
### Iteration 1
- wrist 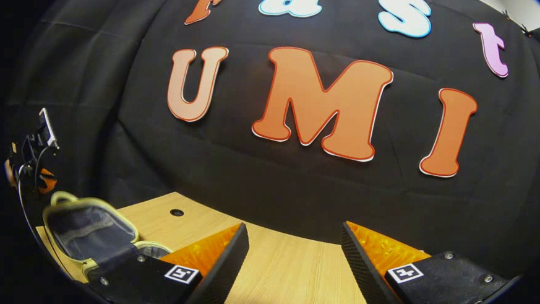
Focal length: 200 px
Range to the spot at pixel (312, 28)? 49.8 cm
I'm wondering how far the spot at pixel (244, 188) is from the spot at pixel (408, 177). 51.9 cm
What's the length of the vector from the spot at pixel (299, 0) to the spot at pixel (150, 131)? 83.4 cm

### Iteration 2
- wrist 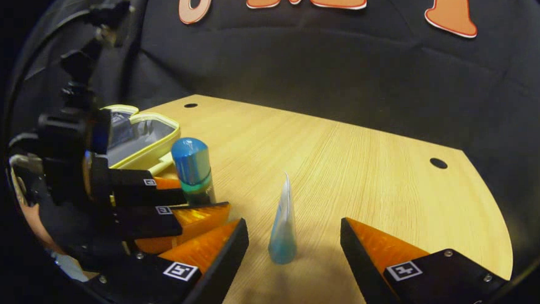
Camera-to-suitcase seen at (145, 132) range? 45.7 cm

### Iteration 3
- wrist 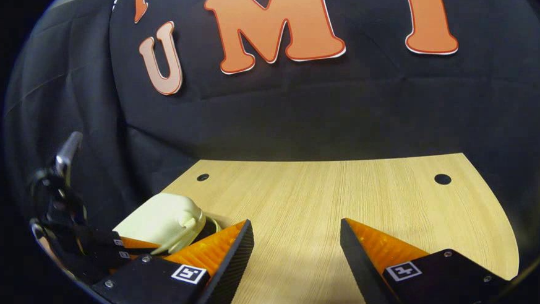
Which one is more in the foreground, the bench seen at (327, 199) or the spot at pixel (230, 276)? the spot at pixel (230, 276)
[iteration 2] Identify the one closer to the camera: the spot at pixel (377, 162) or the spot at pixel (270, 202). the spot at pixel (270, 202)
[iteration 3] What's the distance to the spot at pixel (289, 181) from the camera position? 62.0 cm
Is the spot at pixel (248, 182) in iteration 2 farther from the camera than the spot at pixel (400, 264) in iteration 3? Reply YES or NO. YES
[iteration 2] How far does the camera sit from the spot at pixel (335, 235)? 23.9 cm
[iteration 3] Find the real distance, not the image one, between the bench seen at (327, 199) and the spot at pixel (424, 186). 27.7 cm
